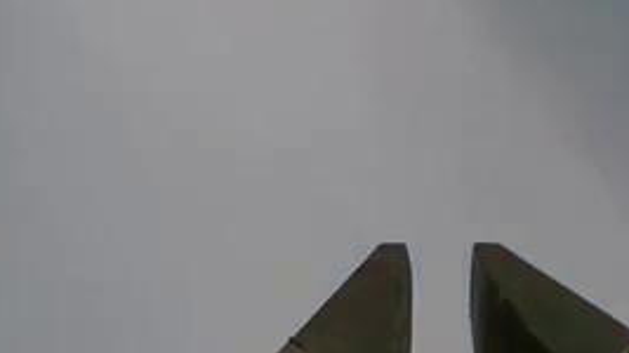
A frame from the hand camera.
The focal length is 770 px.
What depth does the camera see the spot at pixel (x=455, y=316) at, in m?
about 0.268 m
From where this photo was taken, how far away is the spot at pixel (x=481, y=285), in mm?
about 97 mm
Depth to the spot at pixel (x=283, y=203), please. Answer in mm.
about 317 mm
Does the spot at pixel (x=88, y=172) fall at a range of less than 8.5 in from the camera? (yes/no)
no
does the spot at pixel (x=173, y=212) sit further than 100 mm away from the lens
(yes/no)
yes
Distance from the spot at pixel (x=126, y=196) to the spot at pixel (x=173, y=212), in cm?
about 3.0 cm
